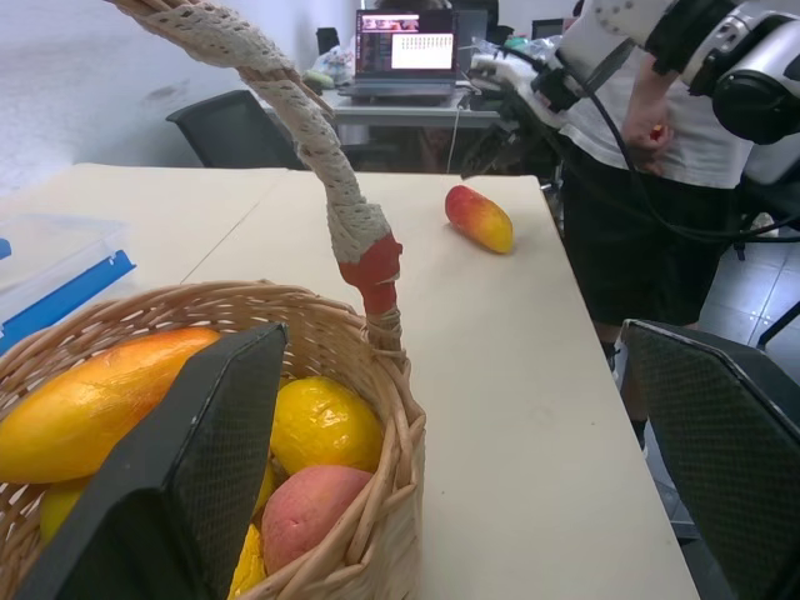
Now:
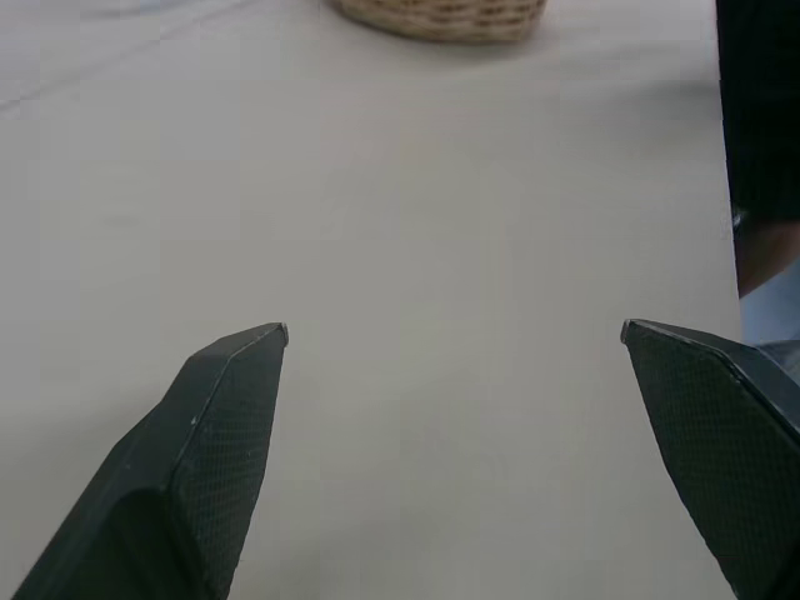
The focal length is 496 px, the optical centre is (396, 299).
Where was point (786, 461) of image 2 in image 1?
on the gripper
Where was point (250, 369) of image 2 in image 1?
on the gripper
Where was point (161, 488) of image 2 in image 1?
on the gripper
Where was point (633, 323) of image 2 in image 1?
on the gripper
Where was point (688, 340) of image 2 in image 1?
on the gripper
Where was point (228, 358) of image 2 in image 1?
on the gripper
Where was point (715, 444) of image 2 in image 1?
on the gripper
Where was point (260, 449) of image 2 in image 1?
on the gripper
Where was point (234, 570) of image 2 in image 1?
on the gripper
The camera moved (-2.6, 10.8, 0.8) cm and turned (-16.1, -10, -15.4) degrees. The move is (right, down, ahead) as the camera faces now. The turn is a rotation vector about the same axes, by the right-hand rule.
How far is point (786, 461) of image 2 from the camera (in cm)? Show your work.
Match in image 1: it moves with the camera, so can't triangulate
Depth by eye ≈ 5.9 cm
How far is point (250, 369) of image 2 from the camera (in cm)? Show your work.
Match in image 1: it moves with the camera, so can't triangulate
Depth by eye ≈ 8.0 cm
